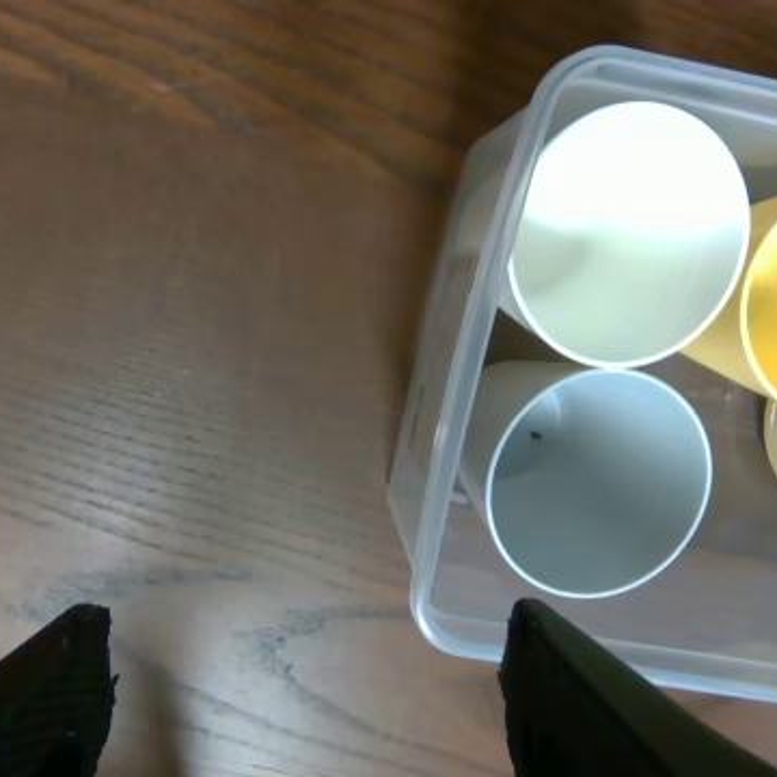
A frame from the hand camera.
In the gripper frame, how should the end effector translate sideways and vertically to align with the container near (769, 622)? It's 23.7 cm right and 18.3 cm down.
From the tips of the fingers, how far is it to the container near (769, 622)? That's about 35.4 cm.
